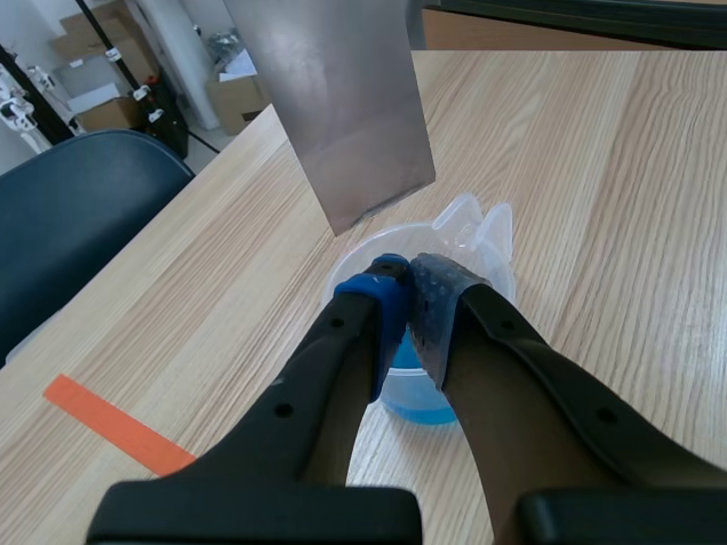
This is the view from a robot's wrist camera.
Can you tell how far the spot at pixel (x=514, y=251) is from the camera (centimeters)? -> 33 cm.
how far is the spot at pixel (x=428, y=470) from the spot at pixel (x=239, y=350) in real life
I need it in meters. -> 0.16 m.
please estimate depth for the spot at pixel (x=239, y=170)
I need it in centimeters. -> 49 cm.
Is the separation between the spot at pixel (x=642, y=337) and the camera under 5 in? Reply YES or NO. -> NO.
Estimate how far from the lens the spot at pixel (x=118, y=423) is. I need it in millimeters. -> 310 mm.
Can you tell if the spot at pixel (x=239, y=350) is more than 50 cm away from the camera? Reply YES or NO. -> NO.
